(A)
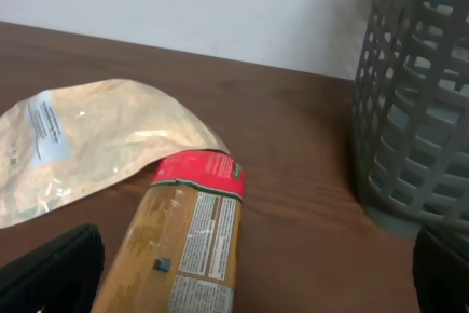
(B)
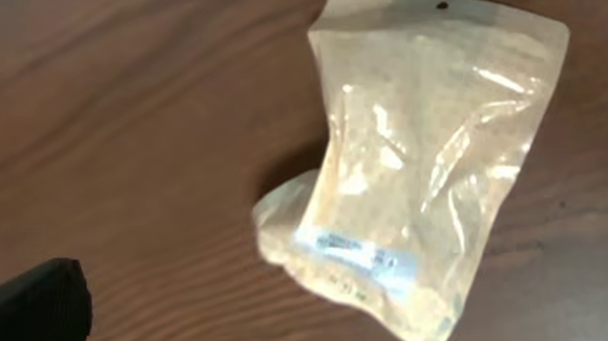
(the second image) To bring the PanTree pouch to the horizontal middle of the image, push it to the left.
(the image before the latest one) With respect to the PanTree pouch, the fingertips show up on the right side of the frame.
